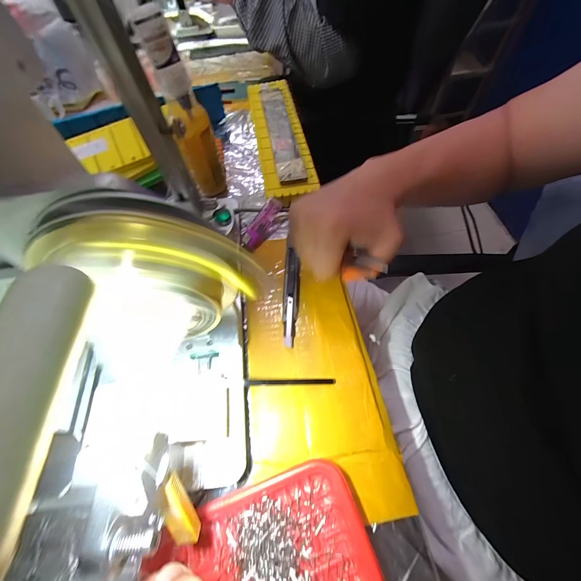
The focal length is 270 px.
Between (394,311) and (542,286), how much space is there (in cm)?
18.9

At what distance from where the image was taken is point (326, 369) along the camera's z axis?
0.289 metres

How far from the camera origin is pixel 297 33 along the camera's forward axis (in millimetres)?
539

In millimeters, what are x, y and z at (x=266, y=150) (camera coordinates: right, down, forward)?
(-40, -234, 456)

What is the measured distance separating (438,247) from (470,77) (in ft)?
2.919

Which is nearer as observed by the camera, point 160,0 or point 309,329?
point 309,329

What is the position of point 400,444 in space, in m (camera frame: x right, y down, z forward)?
(0.118, 0.167, 0.296)

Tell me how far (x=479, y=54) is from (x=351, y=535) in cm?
165.3

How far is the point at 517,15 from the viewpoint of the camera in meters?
1.086

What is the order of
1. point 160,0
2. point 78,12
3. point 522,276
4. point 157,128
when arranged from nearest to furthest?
1. point 78,12
2. point 157,128
3. point 522,276
4. point 160,0

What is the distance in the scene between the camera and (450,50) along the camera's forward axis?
3.205ft

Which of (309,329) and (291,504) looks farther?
(309,329)

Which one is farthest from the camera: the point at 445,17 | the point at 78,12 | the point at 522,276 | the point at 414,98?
the point at 414,98

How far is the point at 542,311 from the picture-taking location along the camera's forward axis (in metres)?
0.364

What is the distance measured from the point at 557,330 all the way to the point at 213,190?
0.519 m

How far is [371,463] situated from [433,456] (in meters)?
0.099

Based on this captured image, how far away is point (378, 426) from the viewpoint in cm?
25.9

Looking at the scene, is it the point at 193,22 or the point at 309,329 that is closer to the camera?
the point at 309,329

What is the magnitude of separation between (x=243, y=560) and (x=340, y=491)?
0.296 feet

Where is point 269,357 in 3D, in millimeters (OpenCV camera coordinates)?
(-22, 71, 292)

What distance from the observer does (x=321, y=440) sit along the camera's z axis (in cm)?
25.5

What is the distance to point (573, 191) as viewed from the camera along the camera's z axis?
37.3 cm

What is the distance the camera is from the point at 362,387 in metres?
0.279
